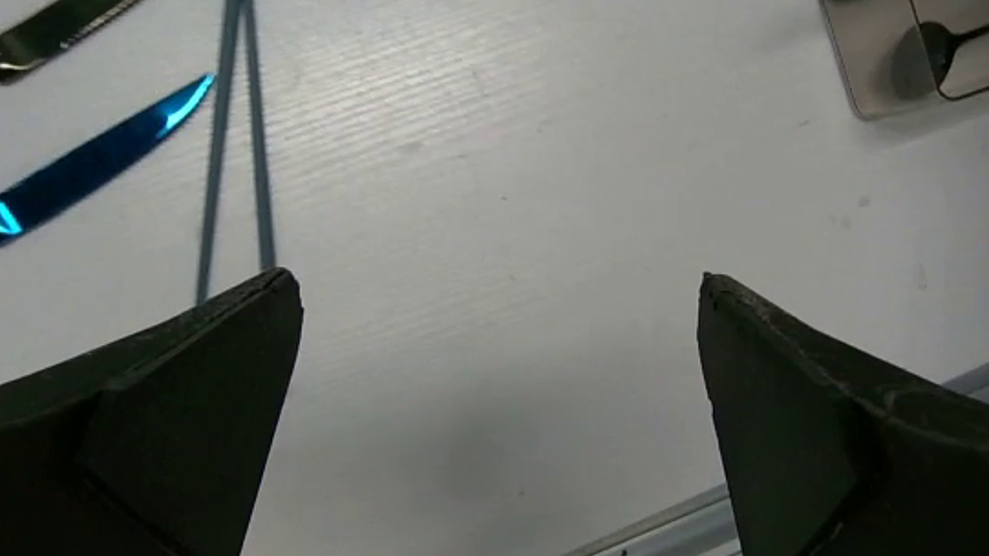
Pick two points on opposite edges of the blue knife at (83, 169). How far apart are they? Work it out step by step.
Actual size ~ 2.0 cm
Endpoints: (72, 150), (95, 189)
Size in the image = sqrt((95 - 72)**2 + (189 - 150)**2) = 45 px
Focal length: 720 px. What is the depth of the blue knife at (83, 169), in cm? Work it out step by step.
Distance from the camera = focal length * actual size / size in the image = 720 * 2.0 / 45 = 32.0 cm
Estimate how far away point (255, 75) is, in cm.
32.6
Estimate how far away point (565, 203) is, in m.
0.349
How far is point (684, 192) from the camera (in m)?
0.359
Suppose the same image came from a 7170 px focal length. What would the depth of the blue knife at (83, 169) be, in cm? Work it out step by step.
Distance from the camera = focal length * actual size / size in the image = 7170 * 2.0 / 45 = 318.7 cm
